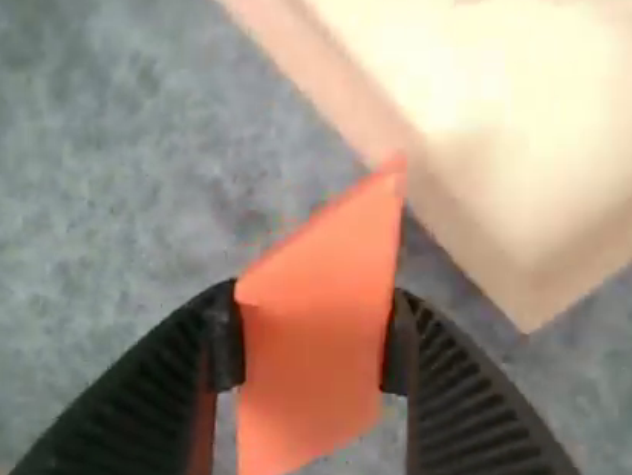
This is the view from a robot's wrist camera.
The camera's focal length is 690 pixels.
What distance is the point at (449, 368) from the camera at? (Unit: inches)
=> ~4 inches
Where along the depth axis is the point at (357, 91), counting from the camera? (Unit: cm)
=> ~14 centimetres
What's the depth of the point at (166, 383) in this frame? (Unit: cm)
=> ~10 centimetres
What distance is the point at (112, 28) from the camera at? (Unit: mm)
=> ~143 millimetres
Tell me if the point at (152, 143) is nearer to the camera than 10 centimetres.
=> No
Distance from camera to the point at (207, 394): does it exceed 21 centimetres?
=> No
